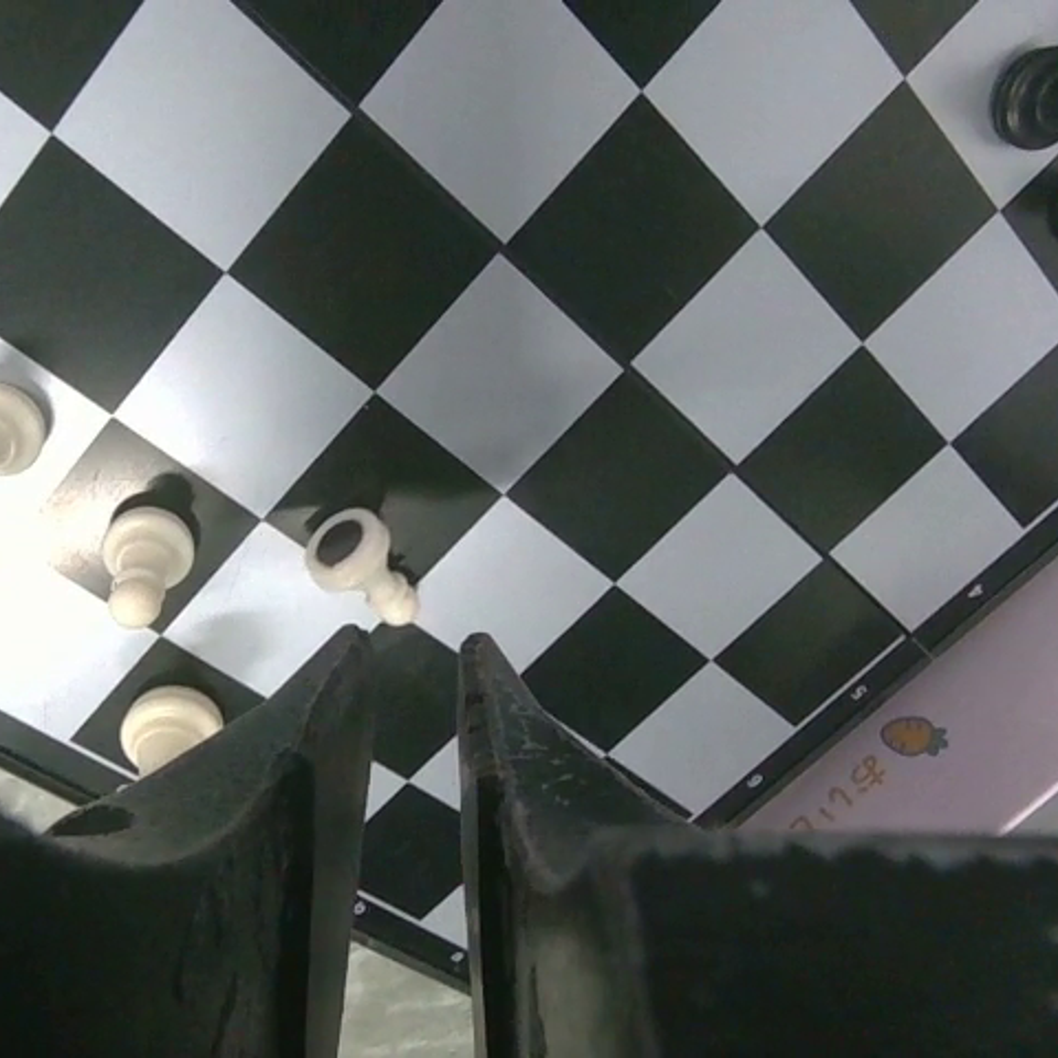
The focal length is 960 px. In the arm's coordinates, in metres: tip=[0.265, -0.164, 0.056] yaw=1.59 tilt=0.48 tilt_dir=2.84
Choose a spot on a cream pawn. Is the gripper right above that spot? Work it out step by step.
Cream pawn: at (360, 558)
Spot straight below the gripper: (394, 557)
Error right in the picture ≈ -0.007 m
Error up in the picture ≈ 0.001 m
Picture right, in the arm's axes = (cos(yaw), sin(yaw)) = (cos(1.59), sin(1.59)) = (-0.019, 1.000)
Picture up, in the arm's axes = (-sin(yaw), cos(yaw)) = (-1.000, -0.019)
Move = error right · picture right + error up · picture up = -0.007 · (-0.019, 1.000) + 0.001 · (-1.000, -0.019) = (-0.001, -0.007) m
Goal = tip + move = (0.265, -0.164) + (-0.001, -0.007) = (0.264, -0.171) m
Distance to move = √((-0.001)² + (-0.007)²) = 0.007 m
Lined up (within 0.02 m)? 0.007 < 0.02, so yes
